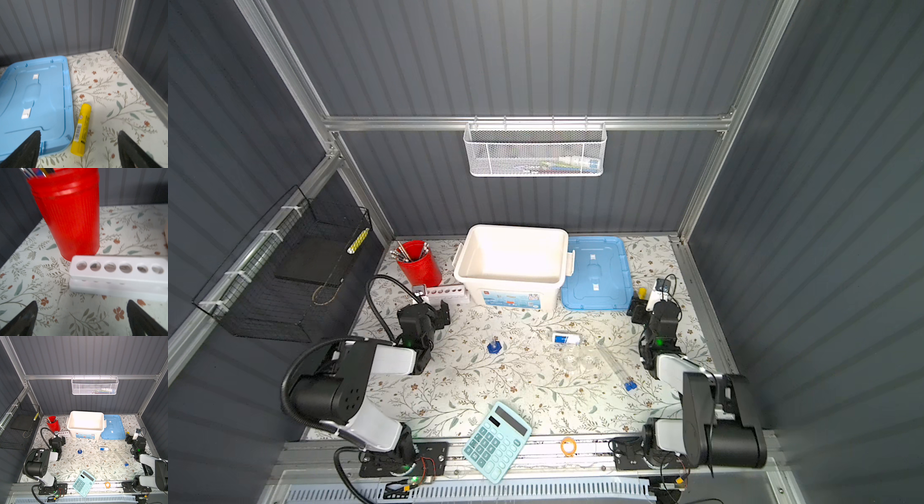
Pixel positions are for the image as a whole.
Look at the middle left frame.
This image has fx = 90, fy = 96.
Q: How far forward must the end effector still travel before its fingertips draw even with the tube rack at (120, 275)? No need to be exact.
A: 0.04 m
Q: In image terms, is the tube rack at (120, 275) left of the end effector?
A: Nope
